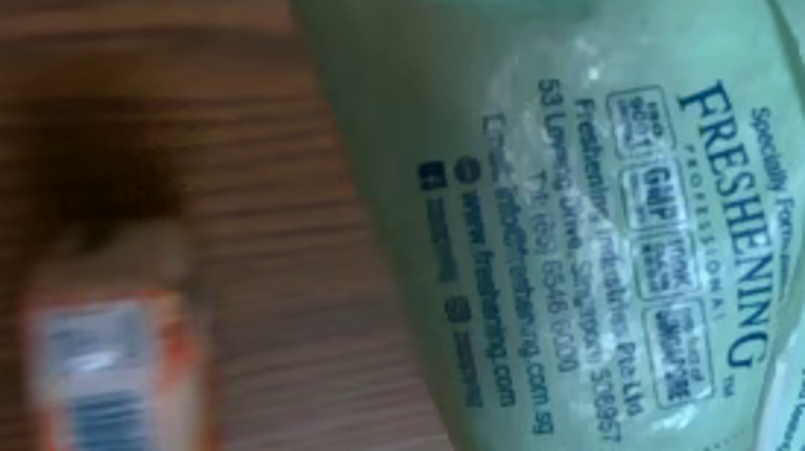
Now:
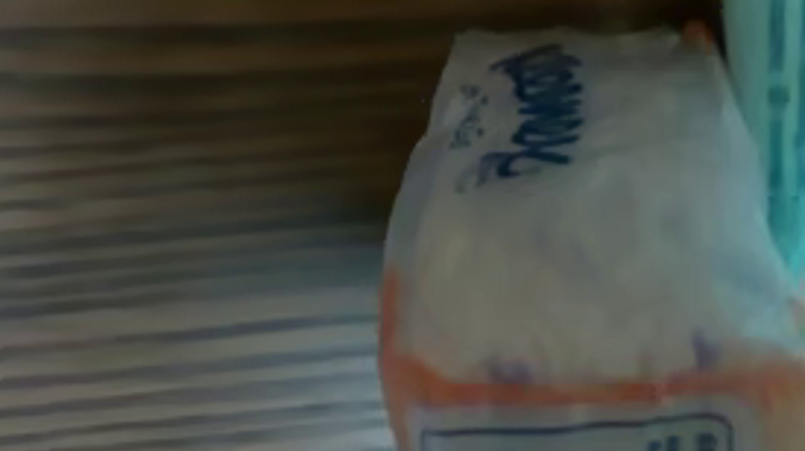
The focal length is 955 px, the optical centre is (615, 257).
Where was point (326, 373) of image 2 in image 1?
[307, 389]
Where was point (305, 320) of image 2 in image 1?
[299, 363]
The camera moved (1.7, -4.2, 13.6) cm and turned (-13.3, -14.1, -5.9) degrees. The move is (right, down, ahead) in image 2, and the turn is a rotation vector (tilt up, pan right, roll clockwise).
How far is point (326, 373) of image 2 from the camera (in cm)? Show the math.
Same point in image 1: (307, 389)
Lens distortion: small
Without the rotation = (307, 389) rotated by (13.3, 14.1, 5.9) degrees = (553, 146)
Shift in x = 553 - 326 = 227 px
Pixels from centre = 553 - 615 = -62 px
Depth = (focal length * move right - pixels from centre * move ahead) / shift = (955 * 1.7 - (-62) * 13.6) / 227 = (1623.5 - (-843.2)) / 227 = 2466.7 / 227 = 10.9 cm
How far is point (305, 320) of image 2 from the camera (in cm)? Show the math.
Same point in image 1: (299, 363)
Lens distortion: small
Without the rotation = (299, 363) rotated by (13.3, 14.1, 5.9) degrees = (547, 120)
Shift in x = 547 - 305 = 242 px
Pixels from centre = 547 - 615 = -68 px
Depth = (focal length * move right - pixels from centre * move ahead) / shift = (955 * 1.7 - (-68) * 13.6) / 242 = (1623.5 - (-924.8)) / 242 = 2548.3 / 242 = 10.5 cm
